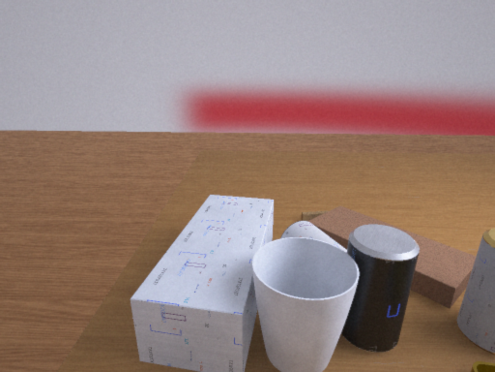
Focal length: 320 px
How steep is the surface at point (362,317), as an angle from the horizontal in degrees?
90
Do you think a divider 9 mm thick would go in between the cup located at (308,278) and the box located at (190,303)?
No.
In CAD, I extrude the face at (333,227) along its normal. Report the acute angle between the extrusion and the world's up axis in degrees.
2
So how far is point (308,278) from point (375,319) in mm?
77
